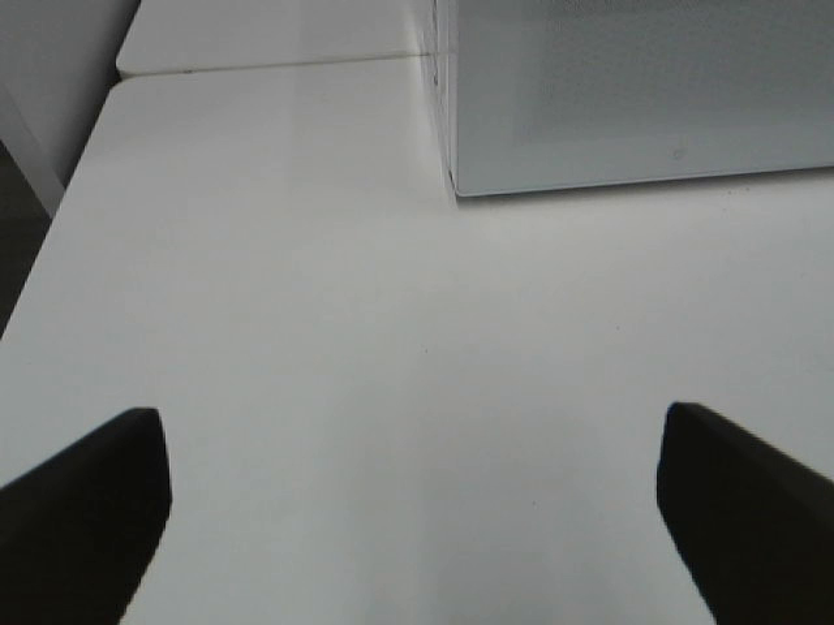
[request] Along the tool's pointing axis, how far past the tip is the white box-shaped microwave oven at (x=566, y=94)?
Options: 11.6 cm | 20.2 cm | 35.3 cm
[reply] 35.3 cm
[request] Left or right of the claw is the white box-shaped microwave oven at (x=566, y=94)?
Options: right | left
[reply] right
